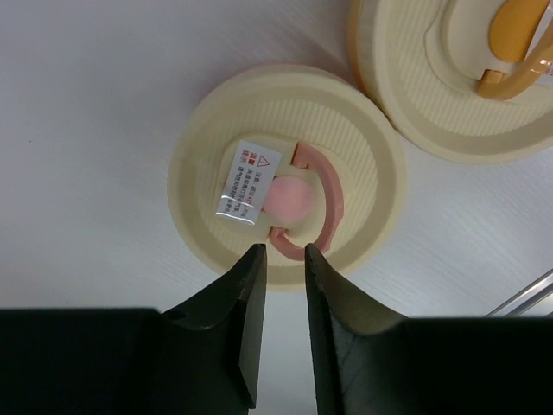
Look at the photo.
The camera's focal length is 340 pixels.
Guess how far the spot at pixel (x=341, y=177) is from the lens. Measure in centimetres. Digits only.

16.2

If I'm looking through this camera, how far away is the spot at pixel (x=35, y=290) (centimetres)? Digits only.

27.1

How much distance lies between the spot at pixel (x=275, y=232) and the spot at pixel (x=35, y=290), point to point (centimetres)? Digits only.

22.6

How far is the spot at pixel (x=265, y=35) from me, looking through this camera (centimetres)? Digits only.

18.5

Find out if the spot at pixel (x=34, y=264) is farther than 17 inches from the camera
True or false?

False

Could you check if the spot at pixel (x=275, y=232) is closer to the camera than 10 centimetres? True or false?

False

